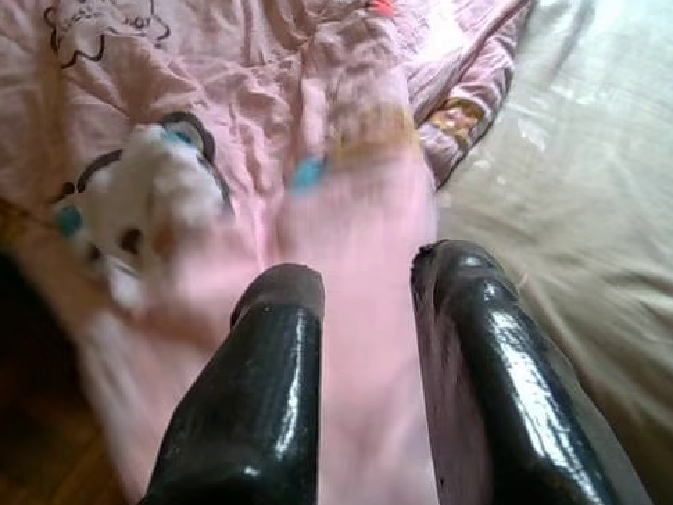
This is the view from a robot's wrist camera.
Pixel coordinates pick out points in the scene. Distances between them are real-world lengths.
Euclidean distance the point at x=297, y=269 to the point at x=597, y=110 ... 61 centimeters.
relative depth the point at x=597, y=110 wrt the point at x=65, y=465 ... -16 centimeters.
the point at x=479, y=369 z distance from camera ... 6 centimeters.
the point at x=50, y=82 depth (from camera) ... 46 centimeters.
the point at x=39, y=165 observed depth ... 45 centimeters.
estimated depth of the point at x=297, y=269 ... 9 centimeters.
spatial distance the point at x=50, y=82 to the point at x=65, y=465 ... 56 centimeters.
